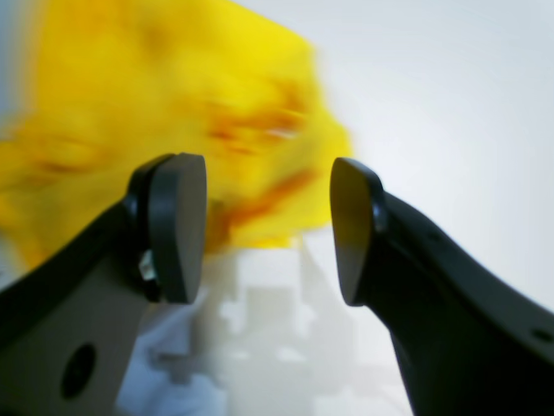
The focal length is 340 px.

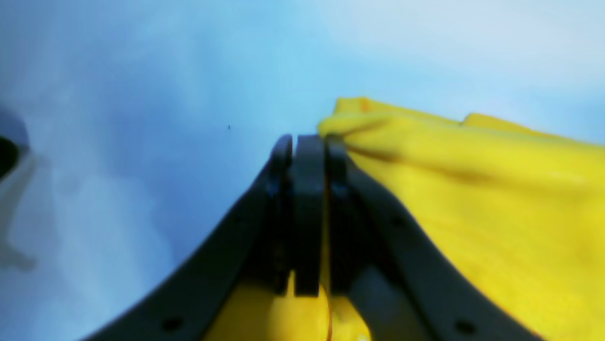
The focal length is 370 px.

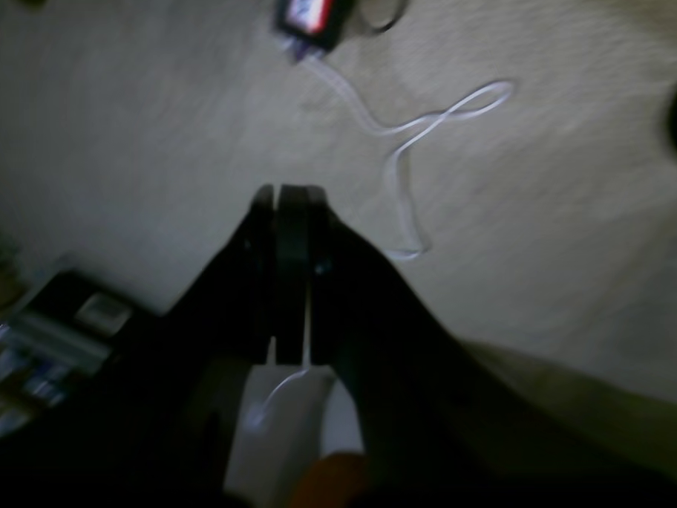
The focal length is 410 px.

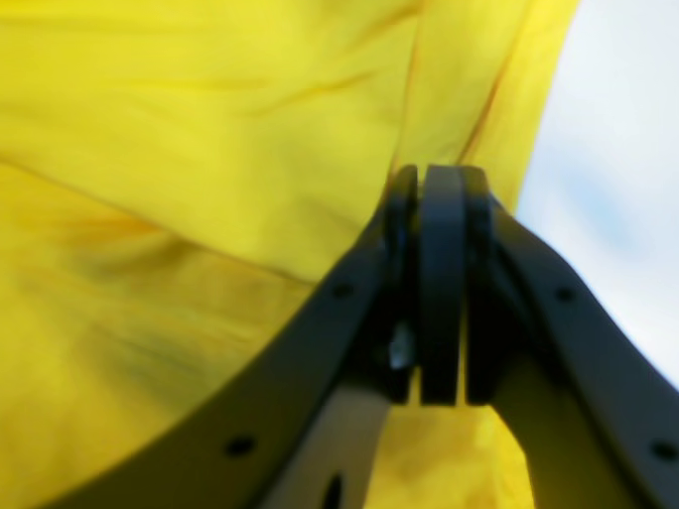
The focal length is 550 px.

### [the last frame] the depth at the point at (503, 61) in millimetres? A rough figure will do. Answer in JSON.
{"result_mm": 137}

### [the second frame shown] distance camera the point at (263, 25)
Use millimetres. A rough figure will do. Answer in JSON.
{"result_mm": 235}

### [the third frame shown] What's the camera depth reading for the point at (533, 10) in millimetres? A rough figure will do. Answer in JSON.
{"result_mm": 212}

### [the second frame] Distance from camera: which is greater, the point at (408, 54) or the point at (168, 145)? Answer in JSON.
{"result": "point at (168, 145)"}

